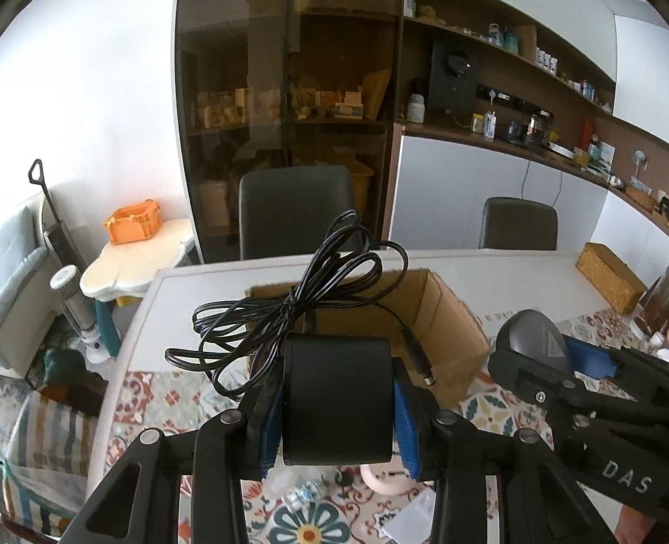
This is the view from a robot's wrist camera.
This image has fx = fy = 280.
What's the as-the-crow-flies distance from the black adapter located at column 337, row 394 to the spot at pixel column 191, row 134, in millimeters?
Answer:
Around 1180 mm, point to point.
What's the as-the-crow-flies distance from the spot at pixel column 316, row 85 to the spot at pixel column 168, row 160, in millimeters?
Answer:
Around 843 mm, point to point.
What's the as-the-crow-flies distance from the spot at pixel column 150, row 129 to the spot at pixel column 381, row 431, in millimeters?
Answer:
Around 1620 mm, point to point.
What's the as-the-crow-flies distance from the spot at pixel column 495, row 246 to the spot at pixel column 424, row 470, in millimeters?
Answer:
Around 814 mm, point to point.
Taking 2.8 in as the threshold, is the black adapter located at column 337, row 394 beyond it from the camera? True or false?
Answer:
True
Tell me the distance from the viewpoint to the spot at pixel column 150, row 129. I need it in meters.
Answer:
Maybe 1.103 m.
